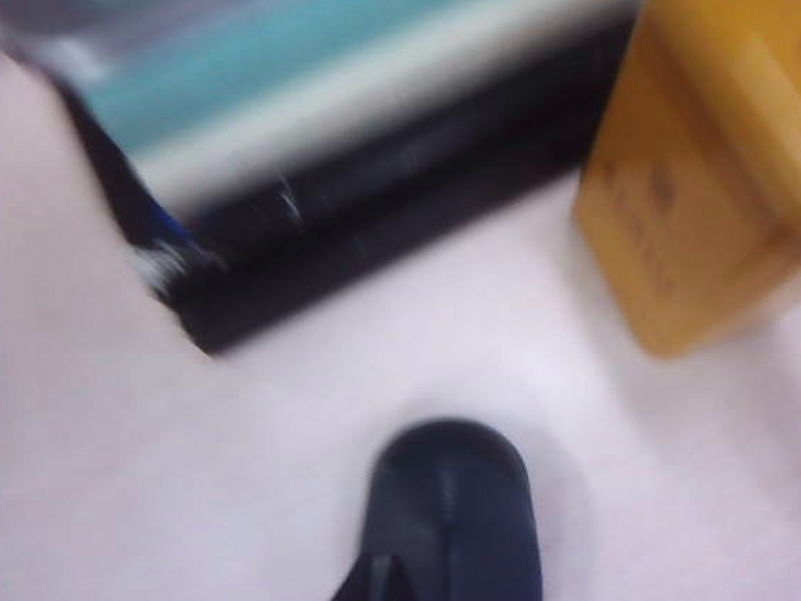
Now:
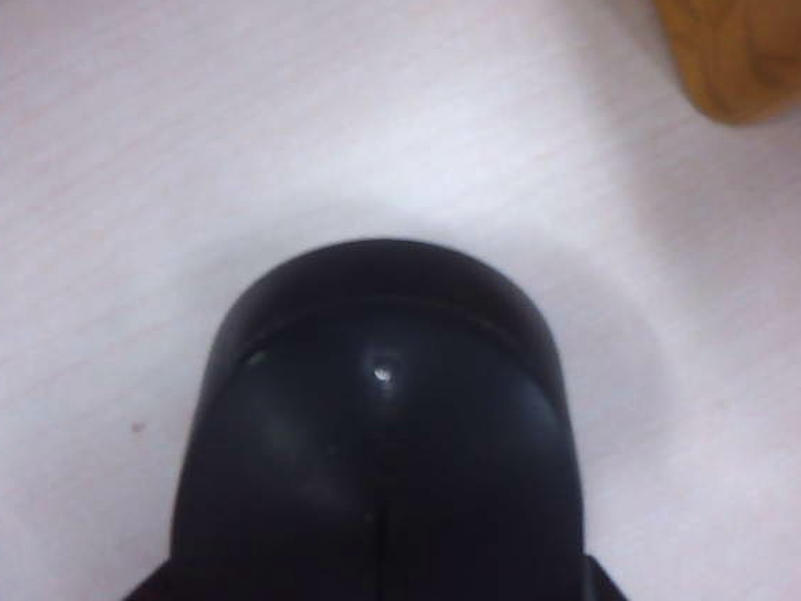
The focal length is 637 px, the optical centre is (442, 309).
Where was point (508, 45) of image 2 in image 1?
[555, 325]
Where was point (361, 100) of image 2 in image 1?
[490, 350]
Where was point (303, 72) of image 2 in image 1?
[465, 339]
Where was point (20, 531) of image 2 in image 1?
[331, 554]
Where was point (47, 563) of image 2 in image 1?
[342, 571]
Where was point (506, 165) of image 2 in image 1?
[557, 378]
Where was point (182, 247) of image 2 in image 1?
[411, 417]
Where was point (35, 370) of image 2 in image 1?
[344, 474]
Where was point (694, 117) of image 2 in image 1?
[645, 355]
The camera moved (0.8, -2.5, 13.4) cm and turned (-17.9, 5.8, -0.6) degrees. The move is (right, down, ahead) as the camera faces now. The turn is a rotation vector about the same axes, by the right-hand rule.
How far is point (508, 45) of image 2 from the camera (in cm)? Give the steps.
In image 1: (555, 325)
Lens distortion: small
With the camera's turn undone = (555, 325) rotated by (17.9, -5.8, 0.6) degrees = (493, 123)
Parallax in y = 123 - 45 = 78 px
Pixels from centre = 123 - 309 = -186 px
Depth = (focal length · move down - pixels from centre · move ahead) / parallax = (637 · (-2.5) - (-186) · 13.4) / 78 = (-1592.5 - (-2492.4)) / 78 = 899.9 / 78 = 11.5 cm
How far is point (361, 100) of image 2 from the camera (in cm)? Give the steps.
In image 1: (490, 350)
Lens distortion: small
With the camera's turn undone = (490, 350) rotated by (17.9, -5.8, 0.6) degrees = (426, 148)
Parallax in x = 426 - 361 = 65 px
Pixels from centre = 426 - 442 = -16 px
Depth = (focal length · move right - pixels from centre · move ahead) / parallax = (637 · 0.8 - (-16) · 13.4) / 65 = (509.6 - (-214.4)) / 65 = 724 / 65 = 11.1 cm
